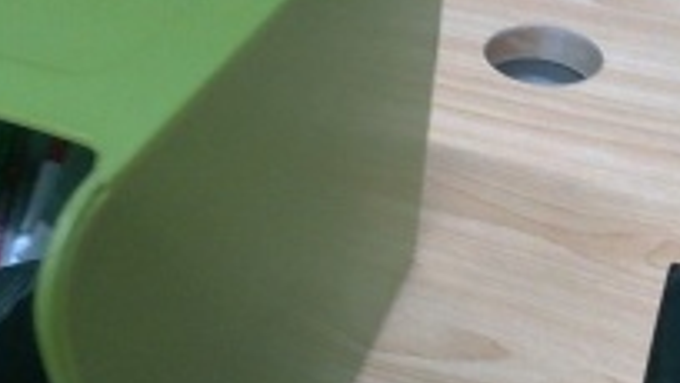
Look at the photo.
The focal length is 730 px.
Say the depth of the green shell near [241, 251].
4.1 in
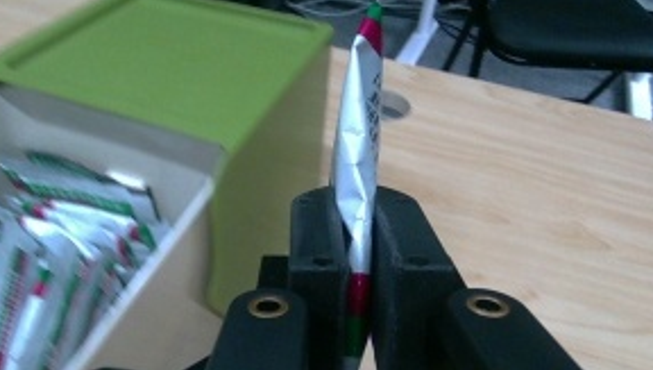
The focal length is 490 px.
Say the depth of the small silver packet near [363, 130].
3.9 in
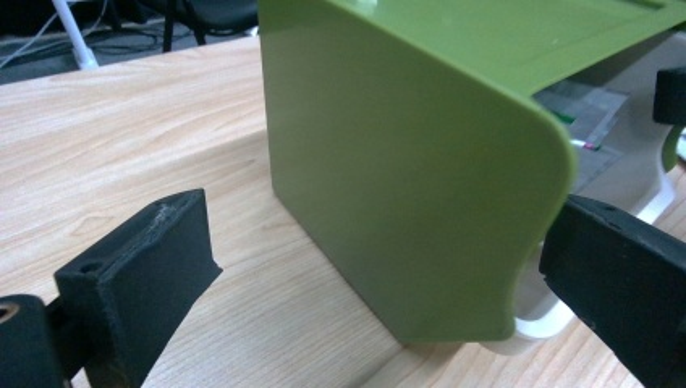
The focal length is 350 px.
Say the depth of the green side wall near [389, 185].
4.8 in
